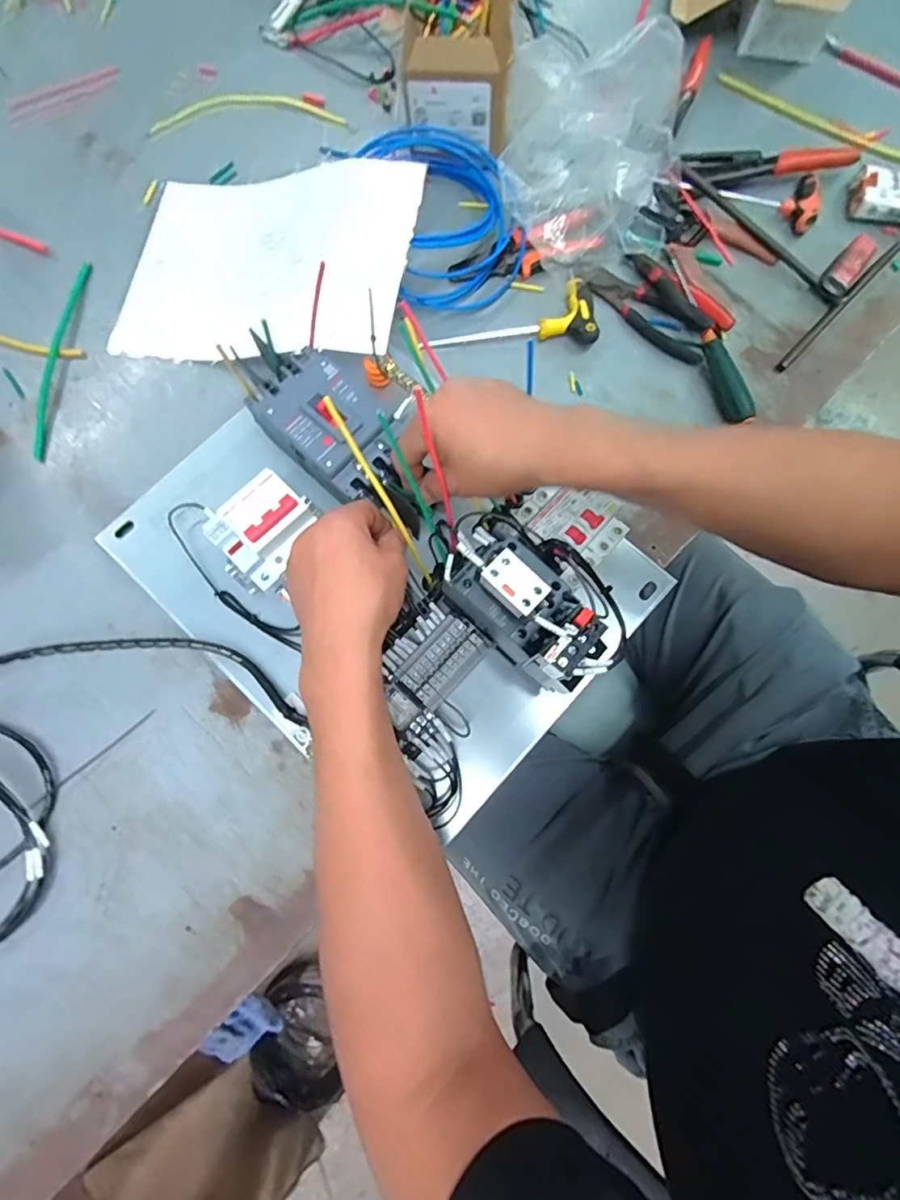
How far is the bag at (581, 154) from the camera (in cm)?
48.4
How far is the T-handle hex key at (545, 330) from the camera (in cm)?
51.7
